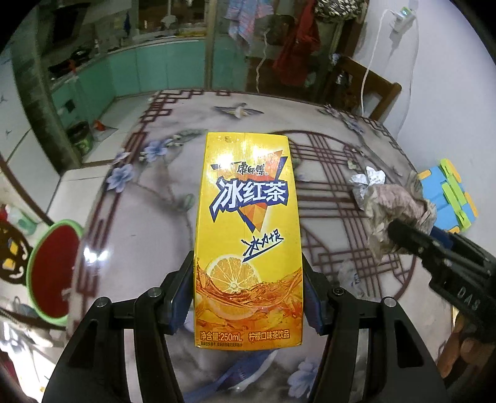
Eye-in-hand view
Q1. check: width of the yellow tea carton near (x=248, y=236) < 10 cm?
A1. yep

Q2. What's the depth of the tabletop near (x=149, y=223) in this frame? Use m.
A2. about 0.251 m

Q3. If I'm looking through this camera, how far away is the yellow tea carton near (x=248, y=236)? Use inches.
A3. about 3.8 in

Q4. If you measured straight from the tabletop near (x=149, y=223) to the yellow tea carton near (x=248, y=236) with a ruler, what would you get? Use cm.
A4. about 20.8 cm

